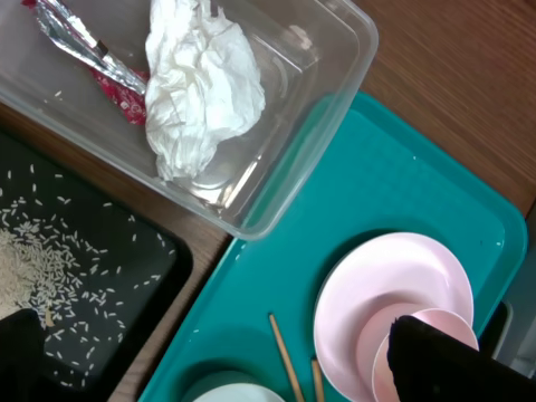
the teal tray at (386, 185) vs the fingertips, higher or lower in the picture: Higher
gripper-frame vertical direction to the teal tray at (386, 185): Down
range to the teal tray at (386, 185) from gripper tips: 0.346 metres
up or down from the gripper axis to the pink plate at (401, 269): Down
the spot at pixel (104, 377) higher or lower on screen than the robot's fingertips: Lower
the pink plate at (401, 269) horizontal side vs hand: Right
